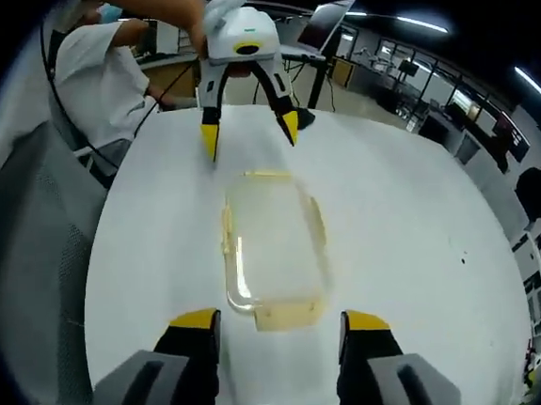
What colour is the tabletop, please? The tabletop is white.
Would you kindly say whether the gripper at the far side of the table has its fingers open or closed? Its fingers are open.
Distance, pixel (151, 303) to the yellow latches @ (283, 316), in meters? 0.131m
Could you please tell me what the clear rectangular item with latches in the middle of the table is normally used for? It looks like a food container lid, which is normally used to seal a container and keep its contents fresh.
